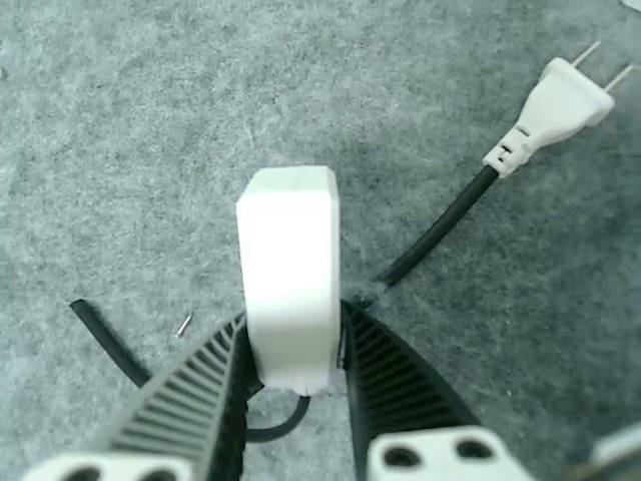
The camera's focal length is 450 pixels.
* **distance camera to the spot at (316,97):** 0.168 meters.
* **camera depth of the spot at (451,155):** 0.157 meters.
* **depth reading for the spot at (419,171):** 0.158 meters.
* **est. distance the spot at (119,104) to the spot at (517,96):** 0.149 meters.
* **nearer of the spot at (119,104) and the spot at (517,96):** The spot at (517,96).
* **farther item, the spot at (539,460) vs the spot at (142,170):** The spot at (142,170).
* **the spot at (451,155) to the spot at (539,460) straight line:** 0.102 meters.
